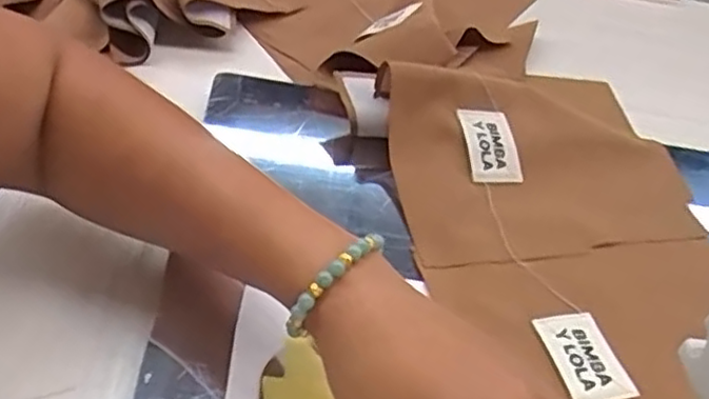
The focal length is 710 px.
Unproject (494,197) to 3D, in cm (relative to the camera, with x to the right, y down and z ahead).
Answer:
(9.8, -0.1, 50.4)

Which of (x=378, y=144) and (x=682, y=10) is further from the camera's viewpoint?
(x=682, y=10)

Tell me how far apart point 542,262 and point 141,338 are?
0.253 metres

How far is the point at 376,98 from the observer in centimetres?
51.0

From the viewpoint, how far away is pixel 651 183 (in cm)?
53.2

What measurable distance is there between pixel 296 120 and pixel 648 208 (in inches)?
10.34

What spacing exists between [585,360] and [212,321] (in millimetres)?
223

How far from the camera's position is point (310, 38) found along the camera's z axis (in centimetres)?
63.0

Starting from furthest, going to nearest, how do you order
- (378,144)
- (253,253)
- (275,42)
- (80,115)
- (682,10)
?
(682,10) > (275,42) > (378,144) > (80,115) > (253,253)

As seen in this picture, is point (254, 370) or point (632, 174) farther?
point (632, 174)

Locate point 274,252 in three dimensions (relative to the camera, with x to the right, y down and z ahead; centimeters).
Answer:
(-3.6, 2.4, 32.3)

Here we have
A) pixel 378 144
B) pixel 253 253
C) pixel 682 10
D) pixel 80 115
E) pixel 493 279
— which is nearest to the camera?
pixel 253 253

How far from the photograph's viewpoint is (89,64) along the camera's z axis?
1.262ft

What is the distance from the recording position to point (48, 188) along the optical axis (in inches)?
15.74

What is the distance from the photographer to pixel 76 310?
399 millimetres

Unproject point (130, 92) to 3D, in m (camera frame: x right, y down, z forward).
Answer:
(-0.121, -0.058, 0.382)

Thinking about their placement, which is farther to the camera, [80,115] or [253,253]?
[80,115]

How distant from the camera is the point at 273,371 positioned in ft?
1.231

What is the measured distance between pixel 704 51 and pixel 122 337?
2.149ft

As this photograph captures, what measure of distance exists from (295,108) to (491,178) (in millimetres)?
158

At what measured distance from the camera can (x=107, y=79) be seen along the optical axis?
0.383 metres

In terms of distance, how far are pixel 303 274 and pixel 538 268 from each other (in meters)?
0.203

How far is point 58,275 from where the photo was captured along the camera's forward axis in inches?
16.26
